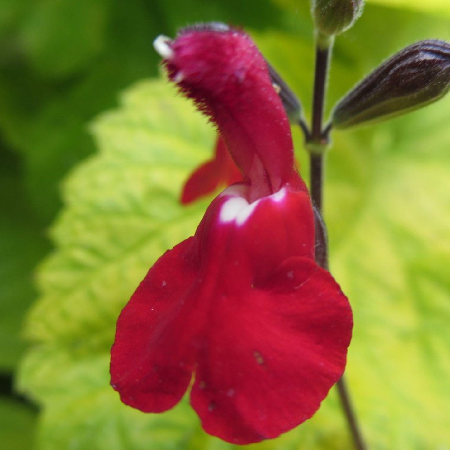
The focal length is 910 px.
[request] Not the length, the width: how wide is the large red petal at (272,354)? Measure in centimetres. Number only.
[reply] 0.9
[request] open gripper how much for the flower upper lip at (234,100)? Measure in centimetres. Number only.
[reply] 0.5
[request] Longest visible extent of the flower upper lip at (234,100)? Measure in centimetres. Number only.
[reply] 1.2
